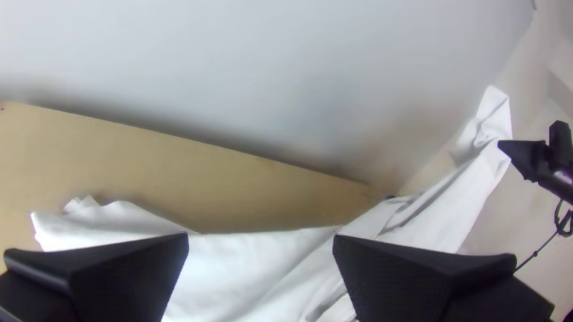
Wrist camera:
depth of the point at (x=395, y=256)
Approximately 6.5 cm
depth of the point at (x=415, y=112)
Approximately 79.5 cm
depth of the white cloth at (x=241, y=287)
Approximately 25.7 cm
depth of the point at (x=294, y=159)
Approximately 81.2 cm
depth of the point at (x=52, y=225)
Approximately 17.2 cm
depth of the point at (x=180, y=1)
Approximately 39.9 cm
